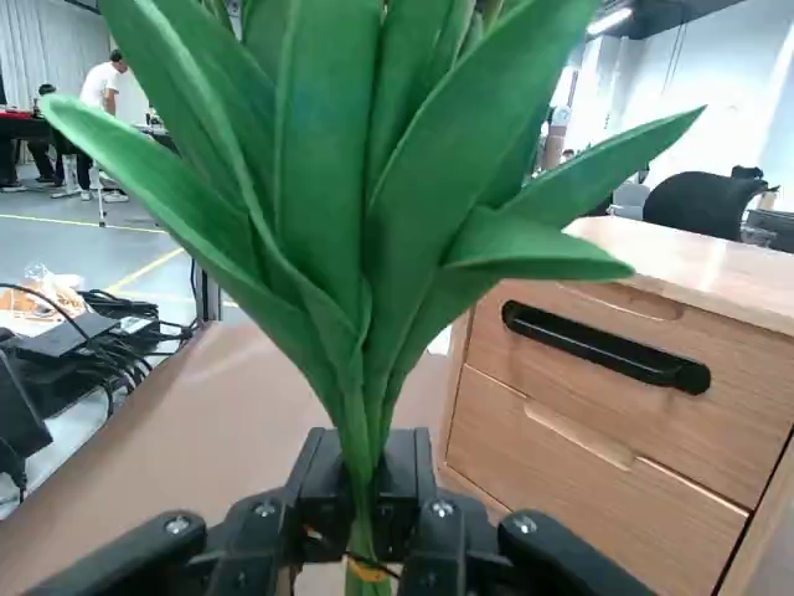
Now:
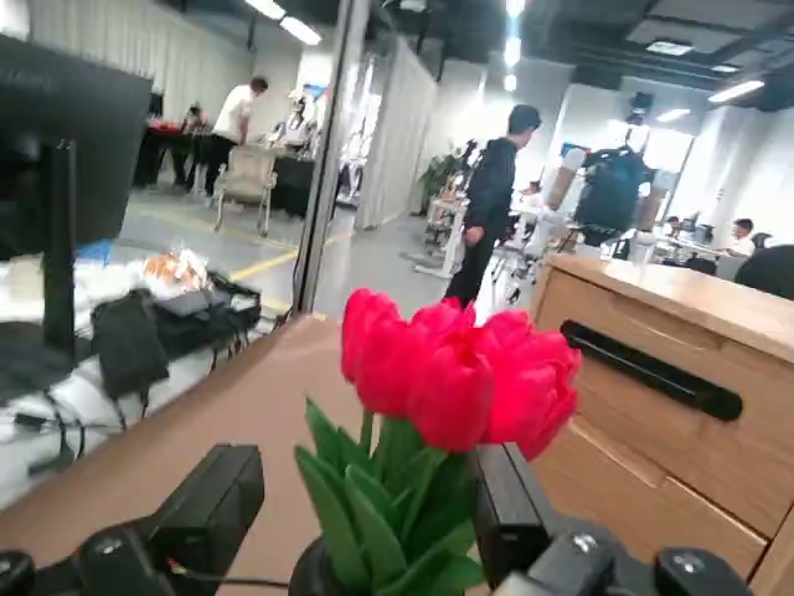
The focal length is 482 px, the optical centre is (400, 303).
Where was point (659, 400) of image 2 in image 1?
[620, 378]
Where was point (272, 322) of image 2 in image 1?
[175, 339]
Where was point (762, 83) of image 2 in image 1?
[631, 11]
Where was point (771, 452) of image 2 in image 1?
[744, 422]
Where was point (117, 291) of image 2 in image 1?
out of view
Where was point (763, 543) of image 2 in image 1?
[745, 515]
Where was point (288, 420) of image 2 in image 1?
[212, 459]
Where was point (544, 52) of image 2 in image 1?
out of view
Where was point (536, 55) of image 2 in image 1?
out of view
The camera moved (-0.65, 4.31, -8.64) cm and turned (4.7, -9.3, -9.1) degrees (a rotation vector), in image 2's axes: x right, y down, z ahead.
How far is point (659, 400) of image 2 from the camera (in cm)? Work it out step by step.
In image 1: (620, 378)
Lens distortion: small
Corrected for the turn = (620, 378) rotated by (-4.7, 9.3, 9.1) degrees = (708, 473)
Parallax in y = 473 - 400 = 73 px
Pixels from centre = 473 - 303 = 170 px
Depth = (focal length * move down - pixels from centre * move ahead) / parallax = (482 * 4.31 - 170 * (-8.64)) / 73 = (2077.42 - (-1468.8)) / 73 = 3546.22 / 73 = 48.6 cm
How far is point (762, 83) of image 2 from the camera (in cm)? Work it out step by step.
In image 1: (631, 11)
Lens distortion: small
Corrected for the turn = (631, 11) rotated by (-4.7, 9.3, 9.1) degrees = (768, 84)
Parallax in x = 768 - 762 = 6 px, too small to triangulate
Estimated depth ≈ 587.9 cm
